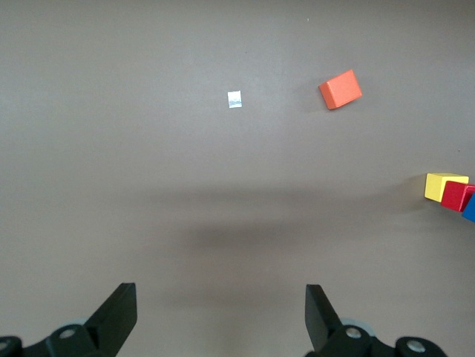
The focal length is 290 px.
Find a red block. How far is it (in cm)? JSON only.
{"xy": [457, 193], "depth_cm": 49.6}
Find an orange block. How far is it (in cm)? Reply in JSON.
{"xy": [342, 89], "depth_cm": 49.7}
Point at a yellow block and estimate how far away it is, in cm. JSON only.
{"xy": [436, 181], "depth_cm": 54.9}
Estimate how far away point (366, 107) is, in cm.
55.0
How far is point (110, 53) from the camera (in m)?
0.53
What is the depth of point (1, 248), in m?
0.59
